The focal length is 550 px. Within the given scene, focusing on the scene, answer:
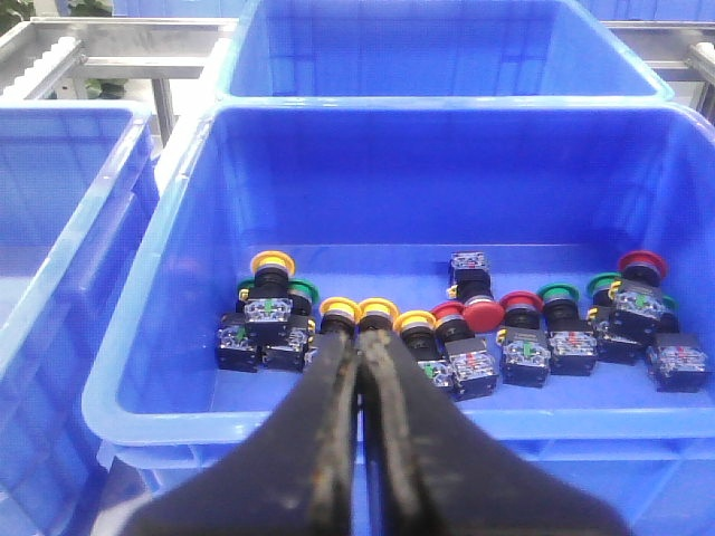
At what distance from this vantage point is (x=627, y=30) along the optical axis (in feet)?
3.587

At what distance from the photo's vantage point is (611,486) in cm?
29.4

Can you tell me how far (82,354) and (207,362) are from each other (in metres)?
0.097

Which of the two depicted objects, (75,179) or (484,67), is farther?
(484,67)

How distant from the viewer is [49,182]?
1.708 feet

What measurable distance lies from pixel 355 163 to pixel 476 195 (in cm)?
12.5

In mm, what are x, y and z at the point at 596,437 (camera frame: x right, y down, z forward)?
(105, 86, 244)

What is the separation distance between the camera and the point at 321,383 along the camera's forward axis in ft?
0.324

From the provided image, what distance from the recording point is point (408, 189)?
0.532m

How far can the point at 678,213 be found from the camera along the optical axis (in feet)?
1.581

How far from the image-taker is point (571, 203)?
54.7 cm

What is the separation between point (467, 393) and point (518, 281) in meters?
0.152

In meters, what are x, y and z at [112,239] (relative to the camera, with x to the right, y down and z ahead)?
(-0.169, -0.003, 0.379)

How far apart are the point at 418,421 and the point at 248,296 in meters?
0.374

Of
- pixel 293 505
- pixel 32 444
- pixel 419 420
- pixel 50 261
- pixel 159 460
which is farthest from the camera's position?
pixel 50 261

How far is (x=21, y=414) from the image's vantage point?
290mm

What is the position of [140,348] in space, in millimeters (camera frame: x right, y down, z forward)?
(-115, 56, 290)

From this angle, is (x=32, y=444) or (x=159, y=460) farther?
(x=32, y=444)

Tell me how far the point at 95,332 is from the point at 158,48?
0.877 m

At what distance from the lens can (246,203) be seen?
0.535 meters

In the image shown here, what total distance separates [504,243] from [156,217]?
0.364 meters

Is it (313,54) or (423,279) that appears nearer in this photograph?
(423,279)

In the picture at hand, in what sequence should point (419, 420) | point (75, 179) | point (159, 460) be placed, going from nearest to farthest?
point (419, 420)
point (159, 460)
point (75, 179)
